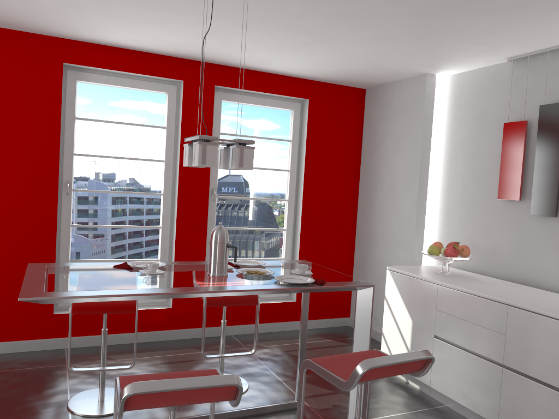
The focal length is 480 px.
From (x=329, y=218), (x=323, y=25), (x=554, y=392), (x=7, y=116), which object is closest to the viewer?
(x=554, y=392)

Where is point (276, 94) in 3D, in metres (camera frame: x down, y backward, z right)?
(-1.15, -4.81, -0.03)

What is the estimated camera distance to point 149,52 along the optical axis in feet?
13.9

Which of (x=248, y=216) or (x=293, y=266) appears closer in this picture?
(x=293, y=266)

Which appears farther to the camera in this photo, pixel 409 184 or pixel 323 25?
pixel 409 184

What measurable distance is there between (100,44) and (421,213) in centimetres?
319

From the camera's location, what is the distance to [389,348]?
13.1 ft

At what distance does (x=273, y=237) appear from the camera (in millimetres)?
5042

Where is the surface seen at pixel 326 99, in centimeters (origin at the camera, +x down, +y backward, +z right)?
(-115, -505, 49)

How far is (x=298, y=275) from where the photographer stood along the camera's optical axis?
2.66 metres

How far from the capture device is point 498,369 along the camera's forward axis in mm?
3024

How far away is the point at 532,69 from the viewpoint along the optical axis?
3.65 m

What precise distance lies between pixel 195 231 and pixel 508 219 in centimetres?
270

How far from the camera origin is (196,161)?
7.98 feet

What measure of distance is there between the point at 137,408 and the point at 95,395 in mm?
1942

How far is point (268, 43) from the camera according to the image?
12.4ft

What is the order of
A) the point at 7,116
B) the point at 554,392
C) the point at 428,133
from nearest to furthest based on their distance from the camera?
the point at 554,392, the point at 7,116, the point at 428,133

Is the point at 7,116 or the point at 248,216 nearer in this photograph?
the point at 7,116

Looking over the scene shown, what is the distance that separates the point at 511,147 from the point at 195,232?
2.80 meters

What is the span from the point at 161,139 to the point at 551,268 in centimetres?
338

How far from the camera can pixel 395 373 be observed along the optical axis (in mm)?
2008

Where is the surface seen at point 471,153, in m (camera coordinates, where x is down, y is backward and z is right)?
(-0.49, -4.16, 1.65)

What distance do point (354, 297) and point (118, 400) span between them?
3.93 m
